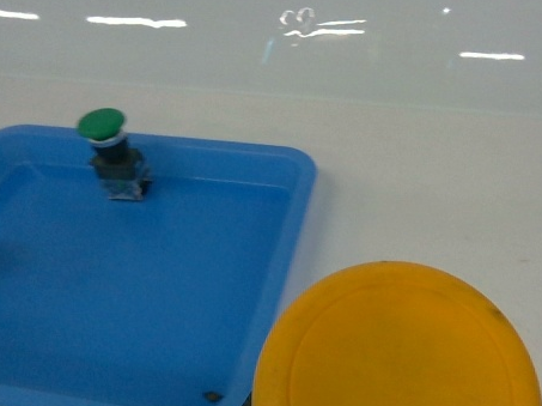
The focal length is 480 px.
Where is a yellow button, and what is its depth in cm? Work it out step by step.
Location: (397, 387)
Edges: (253, 390), (540, 390)
Size in pixels = 540 - 253 = 287 px
Physical size ≈ 3.9 cm
Depth = focal length × physical size / size in pixels = 480 × 3.9 / 287 = 6.5 cm
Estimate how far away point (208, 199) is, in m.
0.426
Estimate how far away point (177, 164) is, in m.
0.440
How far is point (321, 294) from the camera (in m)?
0.070
